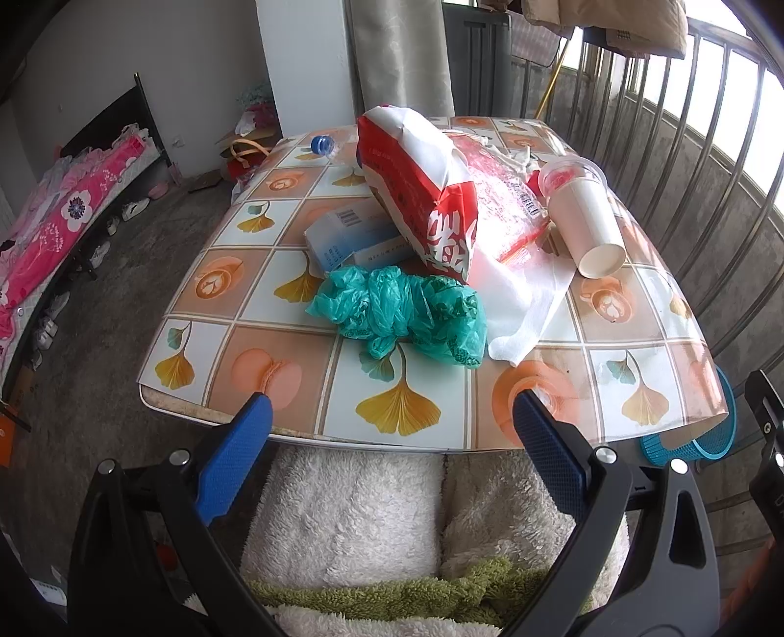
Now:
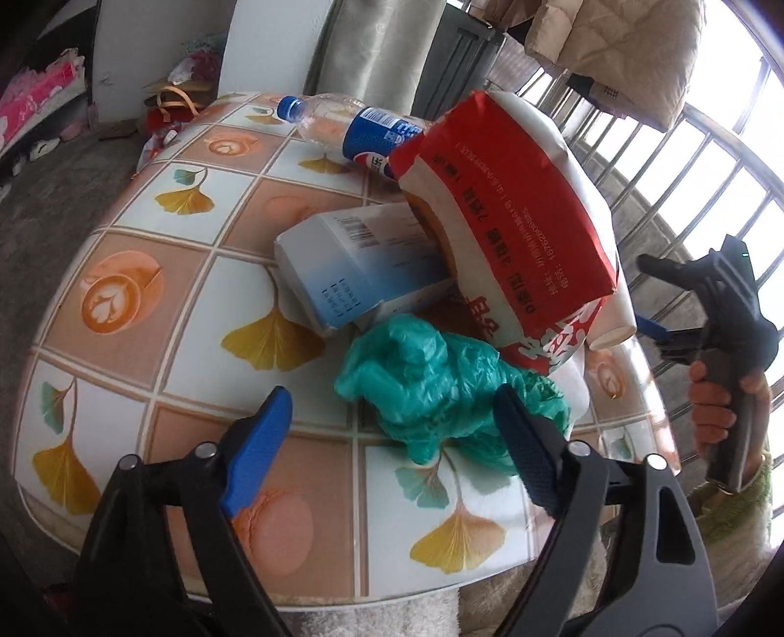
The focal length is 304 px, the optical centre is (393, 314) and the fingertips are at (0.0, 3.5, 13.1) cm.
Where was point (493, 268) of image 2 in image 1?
[404, 217]
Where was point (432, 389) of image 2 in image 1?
[350, 298]
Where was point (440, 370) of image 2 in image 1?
[357, 287]
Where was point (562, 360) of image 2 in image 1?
[464, 267]
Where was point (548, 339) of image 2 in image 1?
[433, 251]
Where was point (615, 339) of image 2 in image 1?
[613, 265]
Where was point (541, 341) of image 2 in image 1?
[431, 254]
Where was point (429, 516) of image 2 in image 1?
[376, 385]
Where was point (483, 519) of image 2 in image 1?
[420, 396]
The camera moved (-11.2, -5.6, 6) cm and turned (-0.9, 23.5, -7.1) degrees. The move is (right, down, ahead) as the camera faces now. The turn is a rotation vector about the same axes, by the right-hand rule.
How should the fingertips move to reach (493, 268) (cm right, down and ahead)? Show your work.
Match in image 1: (404, 217)
Lens distortion: small
Without the rotation = (404, 217) rotated by (0.9, -23.5, 7.1) degrees = (287, 199)
Shift in x = 287 - 493 = -206 px
Pixels from centre = 287 - 393 = -106 px
Depth = (focal length · move right - pixels from centre · move ahead) / shift = (304 · (-11.2) - (-106) · 6) / (-206) = (-3404.8 - (-636)) / (-206) = -2768.8 / (-206) = 13.4 cm
Right of the camera ≈ 4.6 cm
Down from the camera ≈ -2.1 cm
From the fingertips = (right, down, depth) - fingertips = (4.6, -2.1, 13.4) - (0.0, 3.5, 13.1) = (4.6, -5.6, 0.3) cm
If I closed now, would that point be between the fingertips? no
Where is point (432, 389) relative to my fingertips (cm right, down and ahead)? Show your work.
Match in image 1: (350, 298)
Lens distortion: small
Without the rotation = (350, 298) rotated by (0.9, -23.5, 7.1) degrees = (210, 276)
Shift in x = 210 - 432 = -222 px
Pixels from centre = 210 - 393 = -183 px
Depth = (focal length · move right - pixels from centre · move ahead) / shift = (304 · (-11.2) - (-183) · 6) / (-222) = (-3404.8 - (-1098)) / (-222) = -2306.8 / (-222) = 10.4 cm
Right of the camera = (x - centre x) · depth / focal length = (432 - 393) · 10.4 / 304 = 1.3 cm
Down from the camera = (y - centre y) · depth / focal length = (389 - 314) · 10.4 / 304 = 2.6 cm
From the fingertips = (right, down, depth) - fingertips = (1.3, 2.6, 10.4) - (0.0, 3.5, 13.1) = (1.3, -0.9, -2.7) cm
If I closed now, would that point be between the fingertips? maybe
